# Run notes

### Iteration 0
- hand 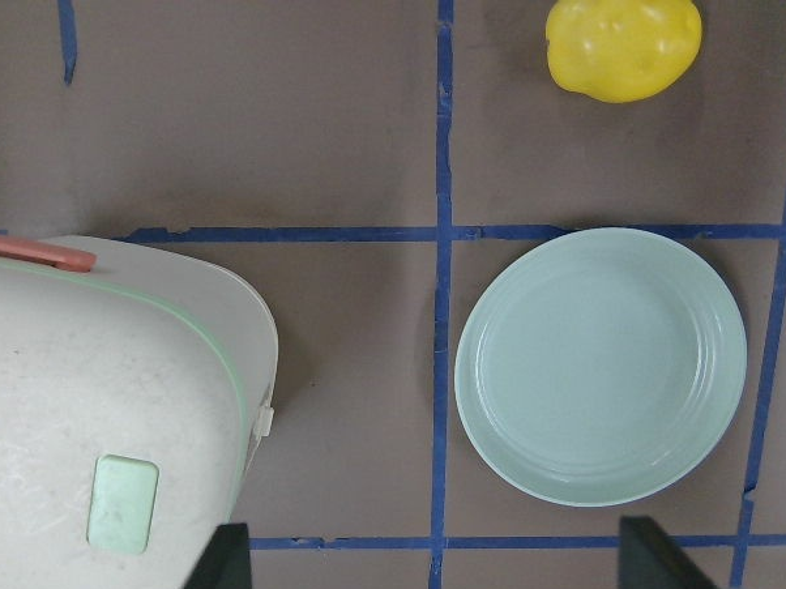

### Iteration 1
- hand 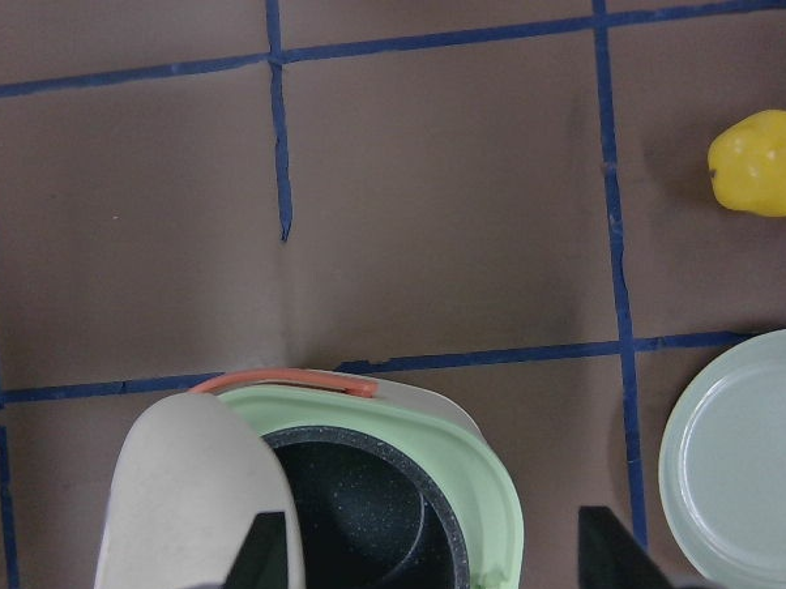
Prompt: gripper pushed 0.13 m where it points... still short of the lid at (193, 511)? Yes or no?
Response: No.

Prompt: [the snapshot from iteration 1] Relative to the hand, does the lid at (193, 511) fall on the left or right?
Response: Left.

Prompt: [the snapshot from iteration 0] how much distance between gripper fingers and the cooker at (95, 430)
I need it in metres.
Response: 0.162 m.

